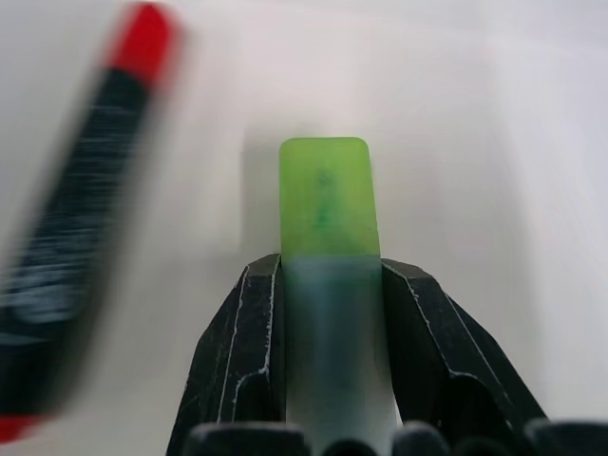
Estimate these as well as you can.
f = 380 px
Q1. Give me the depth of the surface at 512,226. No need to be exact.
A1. About 5 inches.

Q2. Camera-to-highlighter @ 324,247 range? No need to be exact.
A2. About 3 inches.

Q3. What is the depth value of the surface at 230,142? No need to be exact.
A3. About 5 inches.

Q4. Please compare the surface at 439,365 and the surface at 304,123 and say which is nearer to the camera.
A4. The surface at 439,365.

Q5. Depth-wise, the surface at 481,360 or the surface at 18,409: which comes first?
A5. The surface at 481,360.

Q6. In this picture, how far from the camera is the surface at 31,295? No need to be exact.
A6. About 3 inches.

